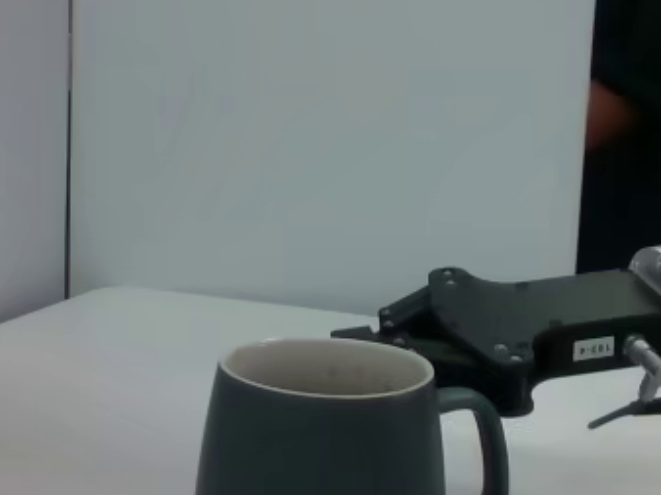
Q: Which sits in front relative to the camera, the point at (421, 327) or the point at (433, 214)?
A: the point at (421, 327)
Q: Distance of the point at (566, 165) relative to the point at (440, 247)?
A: 11.3 centimeters
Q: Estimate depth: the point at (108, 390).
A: 70.9 centimeters
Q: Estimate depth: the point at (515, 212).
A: 91.1 centimeters
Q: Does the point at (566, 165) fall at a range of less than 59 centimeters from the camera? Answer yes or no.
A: no
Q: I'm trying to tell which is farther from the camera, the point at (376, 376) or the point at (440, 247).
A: the point at (440, 247)
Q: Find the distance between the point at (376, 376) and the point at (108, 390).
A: 28.8 centimeters
